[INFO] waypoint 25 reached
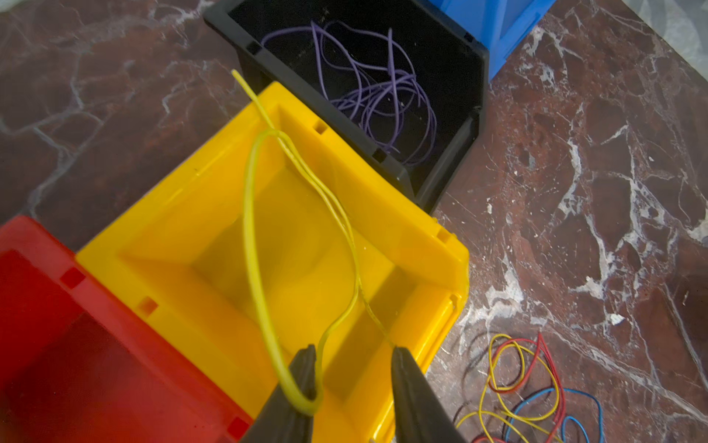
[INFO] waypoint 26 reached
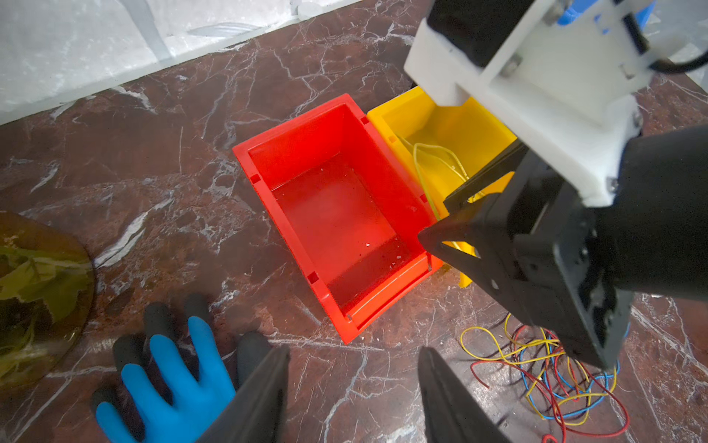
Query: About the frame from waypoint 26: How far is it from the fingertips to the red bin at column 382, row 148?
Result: The Euclidean distance from the gripper fingertips to the red bin at column 382, row 148 is 17.3 cm.
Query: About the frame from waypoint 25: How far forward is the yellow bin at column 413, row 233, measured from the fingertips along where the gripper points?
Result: The fingertips would draw even with the yellow bin at column 413, row 233 after a forward move of 6.4 cm.
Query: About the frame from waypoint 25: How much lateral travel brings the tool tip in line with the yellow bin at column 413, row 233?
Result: The left/right gap between the gripper fingers and the yellow bin at column 413, row 233 measures 3.6 cm to the right.
